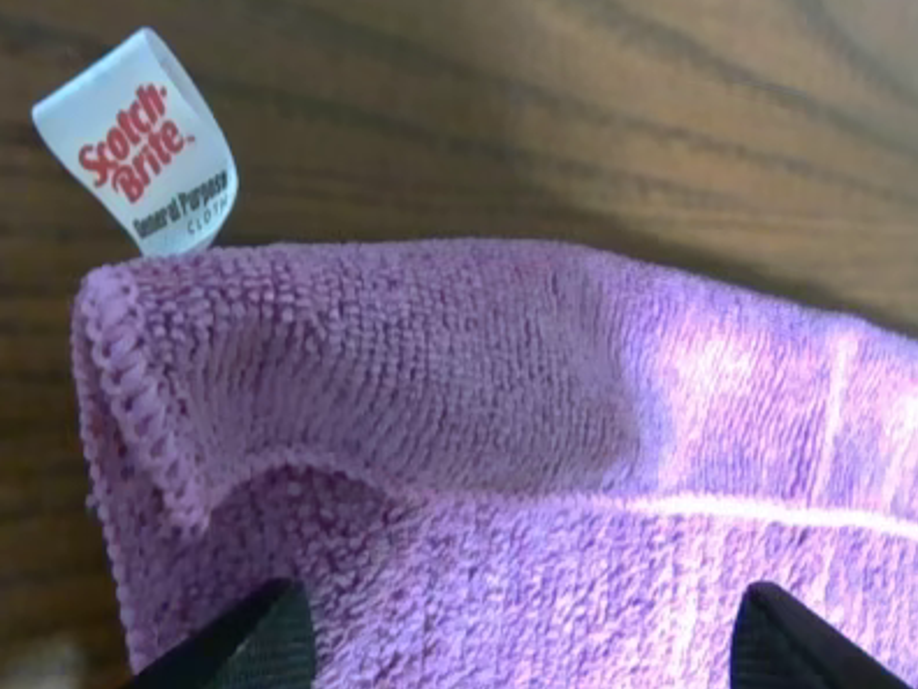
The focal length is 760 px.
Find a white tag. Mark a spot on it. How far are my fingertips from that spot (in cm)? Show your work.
Where the fingertips would meet: at (508, 618), depth ≈ 9.5 cm
White tag: at (126, 126), depth ≈ 9.9 cm
Forward = object depth - fingertip depth = 9.9 - 9.5 = 0.4 cm
Right of the fingertips ≈ -5.0 cm
Down from the fingertips ≈ -6.3 cm
Distance = sqrt(forward^2 + right^2 + down^2) = sqrt(0.4^2 + (-5.0)^2 + (-6.3)^2) = 8.1 cm
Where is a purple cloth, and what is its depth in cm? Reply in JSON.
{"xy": [534, 439], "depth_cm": 10.9}
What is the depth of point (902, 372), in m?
0.172
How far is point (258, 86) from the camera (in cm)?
10.8
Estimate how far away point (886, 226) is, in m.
0.192
